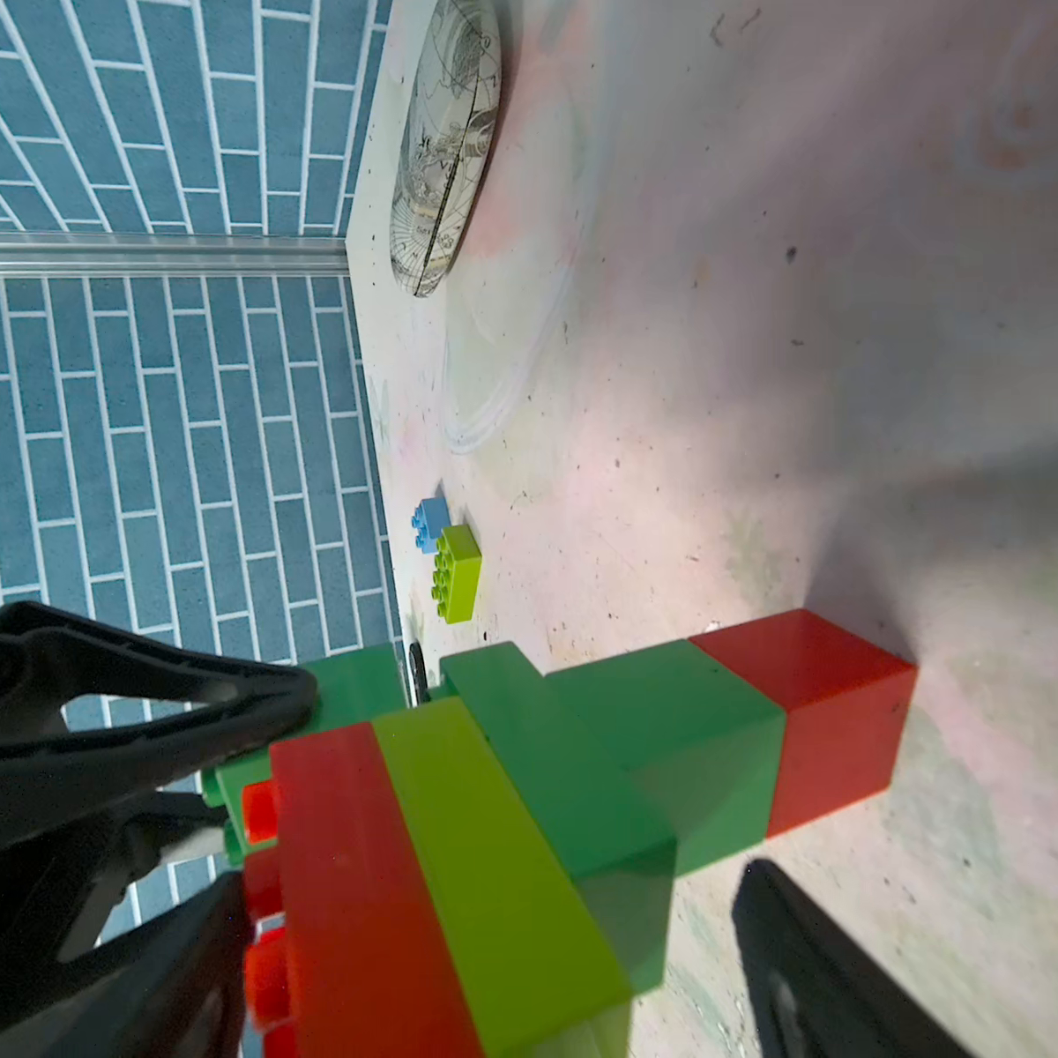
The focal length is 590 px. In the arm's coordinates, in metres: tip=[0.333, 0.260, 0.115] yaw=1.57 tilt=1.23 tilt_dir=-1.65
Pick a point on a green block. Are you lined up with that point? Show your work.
Green block: at (546, 824)
Going straight down, the gripper lands at: (945, 736)
Gap right in the picture ≈ 0.002 m
Gap up in the picture ≈ 0.011 m, after correcting for the viewing angle (in raw pixels, the point is below the landing spot)
Picture right, in the arm's axes = (cos(yaw), sin(yaw)) = (cos(1.57), sin(1.57)) = (0.001, 1.000)
Picture up, in the arm's axes = (-sin(yaw), cos(yaw)) = (-1.000, 0.001)
Move = gap right × picture right + gap up × picture up = 0.002 × (0.001, 1.000) + 0.011 × (-1.000, 0.001) = (-0.011, 0.002) m
Target = tip + move = (0.333, 0.260) + (-0.011, 0.002) = (0.322, 0.262) m
Distance to move = √((-0.011)² + 0.002²) = 0.011 m
Lined up (within 0.02 m)? 0.011 < 0.02, so yes
